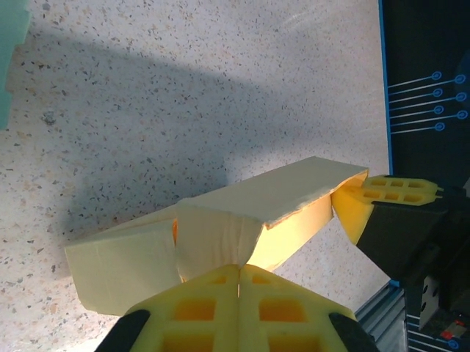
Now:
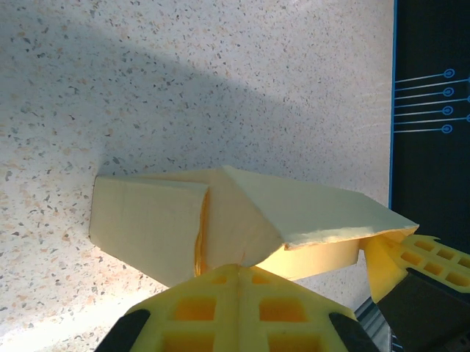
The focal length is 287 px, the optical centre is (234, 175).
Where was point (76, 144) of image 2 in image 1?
[119, 147]
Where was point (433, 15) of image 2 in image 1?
[416, 24]
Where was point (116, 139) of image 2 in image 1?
[148, 143]
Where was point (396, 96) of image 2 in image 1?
[389, 100]
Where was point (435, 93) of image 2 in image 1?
[425, 94]
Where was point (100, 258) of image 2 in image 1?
hidden
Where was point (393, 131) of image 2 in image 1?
[390, 133]
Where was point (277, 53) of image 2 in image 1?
[273, 68]
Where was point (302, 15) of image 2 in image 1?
[293, 34]
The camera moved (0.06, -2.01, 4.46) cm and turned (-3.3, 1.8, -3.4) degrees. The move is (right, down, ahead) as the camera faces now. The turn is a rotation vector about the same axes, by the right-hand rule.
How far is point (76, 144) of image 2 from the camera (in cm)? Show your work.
In image 1: (119, 147)
Lens distortion: small
Without the rotation = (119, 147) rotated by (3.3, -1.8, 3.4) degrees = (110, 123)
Parallax in x = 110 − 76 = 34 px
Pixels from centre = 110 − 234 = -124 px
Depth = (focal length × move right − pixels from centre × move ahead) ÷ parallax = (287 × 0.06 − (-124) × 4.46) ÷ 34 = (17.22 − (-553.04)) ÷ 34 = 570.26 ÷ 34 = 16.8 cm
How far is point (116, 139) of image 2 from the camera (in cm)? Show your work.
In image 1: (148, 143)
Lens distortion: small
Without the rotation = (148, 143) rotated by (3.3, -1.8, 3.4) degrees = (140, 120)
Parallax in x = 140 − 116 = 24 px
Pixels from centre = 140 − 234 = -94 px
Depth = (focal length × move right − pixels from centre × move ahead) ÷ parallax = (287 × 0.06 − (-94) × 4.46) ÷ 24 = (17.22 − (-419.24)) ÷ 24 = 436.46 ÷ 24 = 18.2 cm
